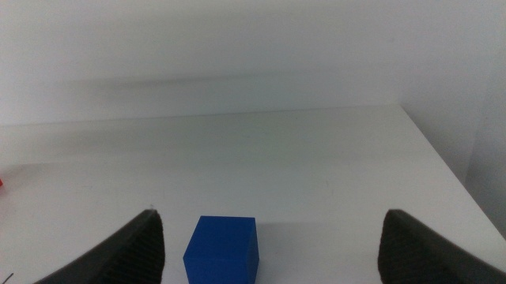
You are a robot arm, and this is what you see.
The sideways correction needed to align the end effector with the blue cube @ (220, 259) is 3 centimeters to the left.
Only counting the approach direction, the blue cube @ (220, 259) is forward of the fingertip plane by 13 centimeters.
